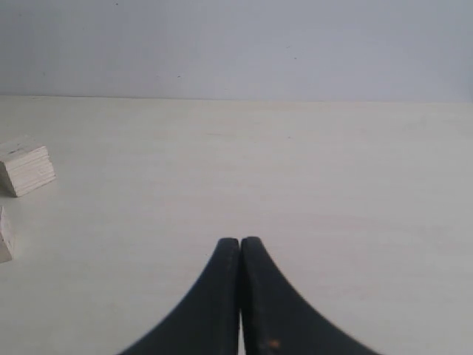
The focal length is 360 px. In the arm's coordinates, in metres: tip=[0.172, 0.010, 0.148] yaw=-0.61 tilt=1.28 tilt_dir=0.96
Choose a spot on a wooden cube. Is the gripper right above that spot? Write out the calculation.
Wooden cube: pixel (26, 165)
Going straight down, the gripper lands: below the picture
Error right in the picture ≈ -0.239 m
Error up in the picture ≈ 0.265 m
Picture right, in the arm's axes = (cos(yaw), sin(yaw)) = (cos(-0.61), sin(-0.61)) = (0.820, -0.573)
Picture up, in the arm's axes = (-sin(yaw), cos(yaw)) = (0.573, 0.820)
Move = error right * picture right + error up * picture up = -0.239 * (0.820, -0.573) + 0.265 * (0.573, 0.820) = (-0.044, 0.354) m
Target = tip + move = (0.172, 0.010) + (-0.044, 0.354) = (0.128, 0.364) m
Distance to move = sqrt((-0.044)^2 + 0.354^2) = 0.357 m
Lined up (within 0.02 m)? 0.357 >= 0.02, so no
